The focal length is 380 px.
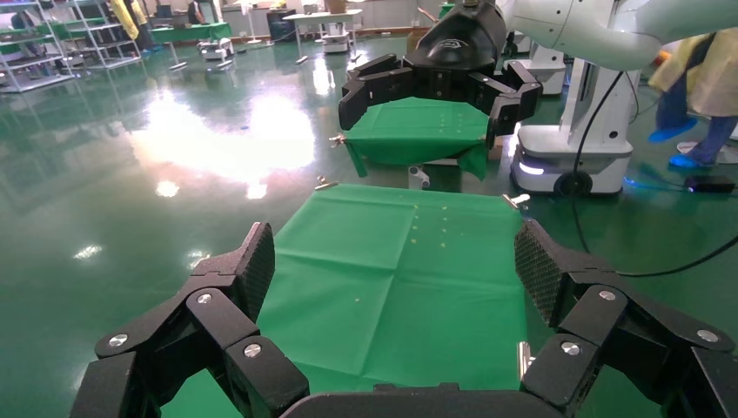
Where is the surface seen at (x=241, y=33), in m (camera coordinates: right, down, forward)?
(-2.240, -3.144, 6.567)

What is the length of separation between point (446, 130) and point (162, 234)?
161.3 centimetres

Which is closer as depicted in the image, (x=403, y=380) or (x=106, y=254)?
(x=403, y=380)

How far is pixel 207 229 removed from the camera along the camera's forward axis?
6.919 ft

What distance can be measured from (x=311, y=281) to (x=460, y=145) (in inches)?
35.50

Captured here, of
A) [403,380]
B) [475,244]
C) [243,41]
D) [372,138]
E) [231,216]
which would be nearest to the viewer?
[403,380]

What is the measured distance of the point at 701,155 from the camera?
2396mm

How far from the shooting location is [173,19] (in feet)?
19.837

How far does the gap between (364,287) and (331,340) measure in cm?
14.5

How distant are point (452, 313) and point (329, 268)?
10.96 inches

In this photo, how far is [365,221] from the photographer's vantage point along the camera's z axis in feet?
3.241

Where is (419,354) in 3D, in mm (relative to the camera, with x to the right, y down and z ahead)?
(84, 242, 648)

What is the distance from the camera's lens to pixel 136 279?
1.771m

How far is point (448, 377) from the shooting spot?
2.011ft

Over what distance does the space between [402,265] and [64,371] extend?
1.365 metres

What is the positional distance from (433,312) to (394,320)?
0.079m

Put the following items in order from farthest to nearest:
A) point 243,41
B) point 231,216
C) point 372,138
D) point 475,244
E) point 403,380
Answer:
1. point 243,41
2. point 231,216
3. point 372,138
4. point 475,244
5. point 403,380

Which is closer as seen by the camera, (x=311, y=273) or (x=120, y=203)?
(x=311, y=273)

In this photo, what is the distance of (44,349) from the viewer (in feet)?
4.703

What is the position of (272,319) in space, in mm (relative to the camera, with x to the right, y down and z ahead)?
(-183, 198, 711)

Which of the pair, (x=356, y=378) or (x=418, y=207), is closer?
(x=356, y=378)

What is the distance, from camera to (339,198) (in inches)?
42.84

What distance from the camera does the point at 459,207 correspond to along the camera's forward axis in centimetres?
103.4
